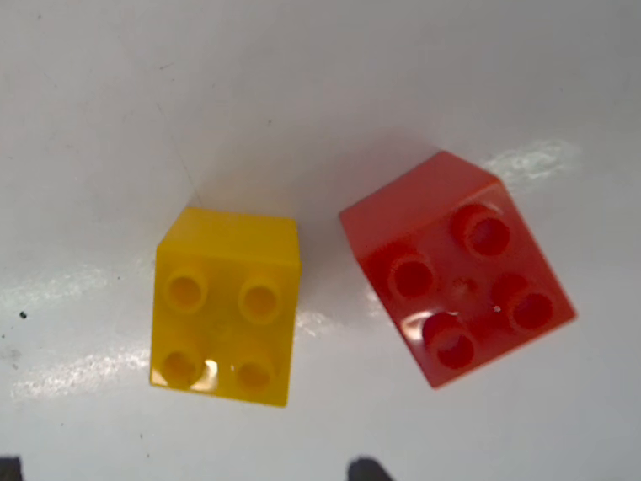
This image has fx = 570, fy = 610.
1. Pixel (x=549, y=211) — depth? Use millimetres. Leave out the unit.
167
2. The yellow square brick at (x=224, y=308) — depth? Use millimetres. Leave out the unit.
126
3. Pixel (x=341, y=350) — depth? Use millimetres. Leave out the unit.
172
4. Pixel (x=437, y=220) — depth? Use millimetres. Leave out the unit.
125
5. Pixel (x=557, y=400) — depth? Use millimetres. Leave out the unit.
180
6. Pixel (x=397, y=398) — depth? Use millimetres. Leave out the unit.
177
